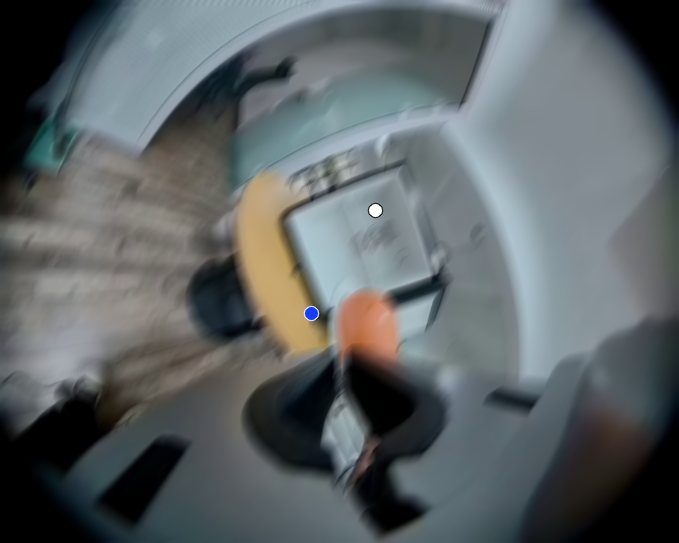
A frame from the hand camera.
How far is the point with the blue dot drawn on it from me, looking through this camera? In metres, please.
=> Roughly 0.577 meters from the viewpoint.
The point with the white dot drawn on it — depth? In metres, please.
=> 0.683 meters from the camera.
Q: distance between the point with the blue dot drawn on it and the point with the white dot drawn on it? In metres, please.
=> That's roughly 0.514 meters.
